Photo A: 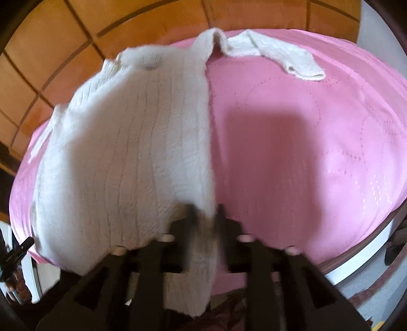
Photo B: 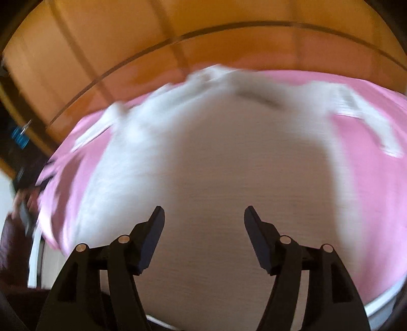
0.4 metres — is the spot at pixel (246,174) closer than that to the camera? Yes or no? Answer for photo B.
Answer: yes
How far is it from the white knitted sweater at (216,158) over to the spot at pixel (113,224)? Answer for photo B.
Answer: Somewhere around 0.167 metres.
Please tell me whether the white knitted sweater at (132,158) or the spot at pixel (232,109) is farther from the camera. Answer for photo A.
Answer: The spot at pixel (232,109) is more distant.
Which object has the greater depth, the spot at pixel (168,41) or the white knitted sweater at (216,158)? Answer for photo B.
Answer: My answer is the spot at pixel (168,41).
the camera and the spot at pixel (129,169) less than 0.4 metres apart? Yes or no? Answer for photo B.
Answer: yes
